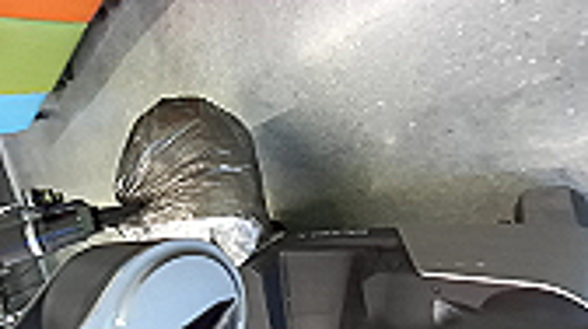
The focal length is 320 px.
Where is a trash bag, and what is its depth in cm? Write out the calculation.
Location: (187, 176)
Endpoints: (124, 157), (260, 189)
Size in pixels = sqrt((260 - 124)**2 + (189 - 157)**2) = 140 px
Actual size ~ 23.6 cm
Distance = focal length * actual size / size in pixels = 320 * 23.6 / 140 = 53.9 cm
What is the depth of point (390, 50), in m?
0.573
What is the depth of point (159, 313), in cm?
23.6
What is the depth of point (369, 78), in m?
0.607
